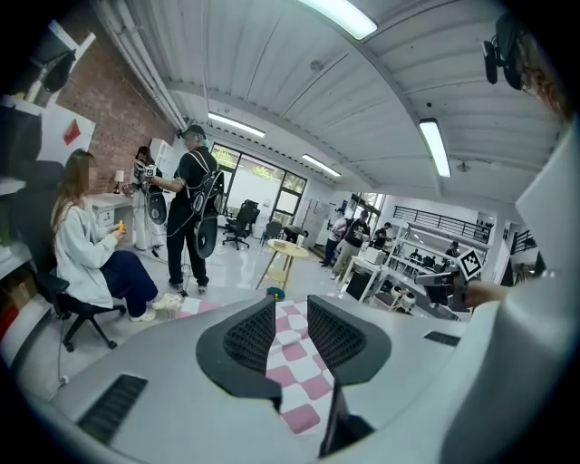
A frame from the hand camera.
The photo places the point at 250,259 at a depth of 3.22 m.
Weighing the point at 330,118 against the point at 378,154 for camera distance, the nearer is the point at 330,118.
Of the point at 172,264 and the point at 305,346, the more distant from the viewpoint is the point at 172,264.
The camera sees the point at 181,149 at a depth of 3.51 m.
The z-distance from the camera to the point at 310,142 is 3.04 m.
